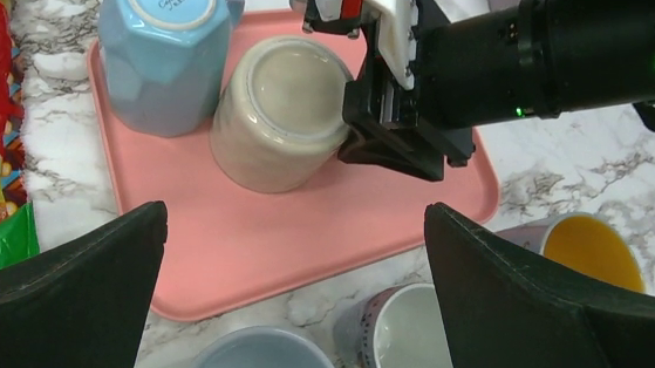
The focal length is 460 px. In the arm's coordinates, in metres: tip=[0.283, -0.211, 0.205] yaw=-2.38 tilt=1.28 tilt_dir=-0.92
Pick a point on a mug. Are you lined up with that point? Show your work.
Mug: pixel (168, 16)
Going straight down, the gripper lands at: (213, 282)
Offset right in the image ≈ -0.049 m
Offset up in the image ≈ 0.123 m
Image right, in the arm's axes = (cos(yaw), sin(yaw)) = (cos(-2.38), sin(-2.38)) = (-0.724, -0.690)
Image up, in the arm's axes = (-sin(yaw), cos(yaw)) = (0.690, -0.724)
Move = offset right · image right + offset up · image up = -0.049 · (-0.724, -0.690) + 0.123 · (0.690, -0.724) = (0.120, -0.055) m
New position = tip + move = (0.283, -0.211) + (0.120, -0.055) = (0.403, -0.266) m
Distance to move = √(0.120² + (-0.055)²) = 0.132 m
Lined up (within 0.02 m)? 0.132 ≥ 0.02, so no
